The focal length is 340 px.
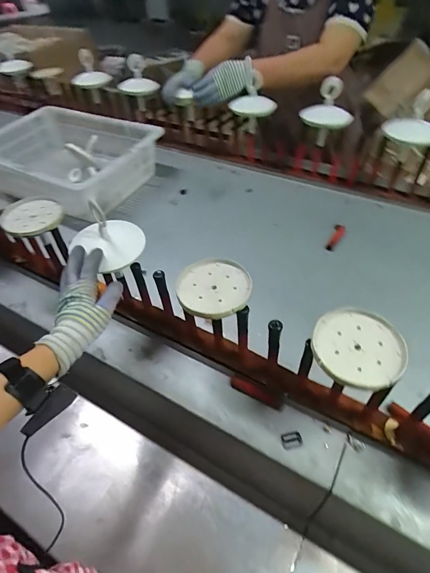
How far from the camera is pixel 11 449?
673 mm

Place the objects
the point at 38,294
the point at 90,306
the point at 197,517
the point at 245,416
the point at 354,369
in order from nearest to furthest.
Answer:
the point at 354,369 → the point at 90,306 → the point at 245,416 → the point at 197,517 → the point at 38,294

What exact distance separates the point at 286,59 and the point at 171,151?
43.9cm

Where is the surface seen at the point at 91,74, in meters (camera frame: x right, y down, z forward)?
(-0.410, -0.707, 1.144)

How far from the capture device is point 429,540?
0.445 meters

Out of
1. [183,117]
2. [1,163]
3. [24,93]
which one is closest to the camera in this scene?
[1,163]

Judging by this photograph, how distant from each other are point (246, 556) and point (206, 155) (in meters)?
1.026

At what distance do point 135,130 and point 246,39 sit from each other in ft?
1.894

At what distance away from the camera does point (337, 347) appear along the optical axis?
1.424 feet

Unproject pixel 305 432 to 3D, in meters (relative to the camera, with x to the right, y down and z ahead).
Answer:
(0.143, 0.229, 0.541)

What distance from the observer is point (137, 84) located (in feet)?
3.489

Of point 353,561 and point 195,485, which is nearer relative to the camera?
point 353,561

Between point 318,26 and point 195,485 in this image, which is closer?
point 195,485

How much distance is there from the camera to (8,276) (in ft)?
2.588

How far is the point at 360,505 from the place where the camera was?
0.480 meters

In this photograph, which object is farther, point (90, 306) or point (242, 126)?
point (242, 126)

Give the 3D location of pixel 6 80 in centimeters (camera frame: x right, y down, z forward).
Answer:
(-85.1, -84.2, 140.1)

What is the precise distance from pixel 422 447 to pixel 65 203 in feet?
3.104

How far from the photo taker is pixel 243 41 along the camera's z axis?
1253 mm

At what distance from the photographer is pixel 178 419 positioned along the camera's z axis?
2.199 ft

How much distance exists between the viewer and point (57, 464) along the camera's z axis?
2.306 ft

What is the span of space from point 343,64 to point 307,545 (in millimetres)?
1191

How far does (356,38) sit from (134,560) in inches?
52.51
